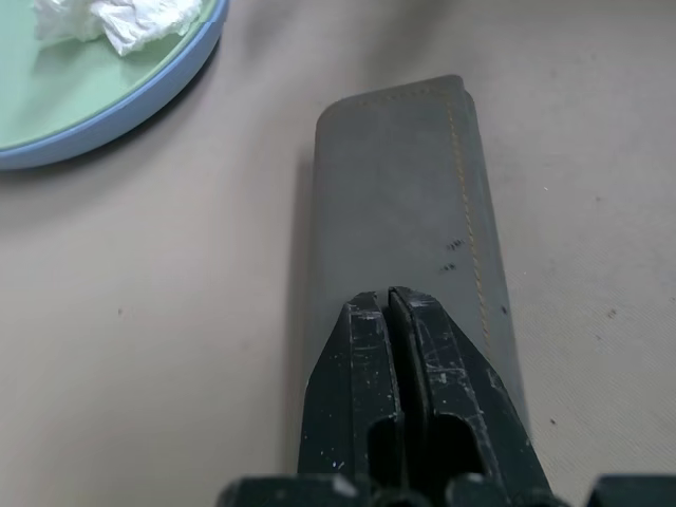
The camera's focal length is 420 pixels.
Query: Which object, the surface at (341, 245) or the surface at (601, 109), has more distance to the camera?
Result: surface at (601, 109)
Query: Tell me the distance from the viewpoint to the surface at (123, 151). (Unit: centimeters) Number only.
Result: 18.5
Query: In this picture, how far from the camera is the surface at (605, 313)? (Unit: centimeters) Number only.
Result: 11.9
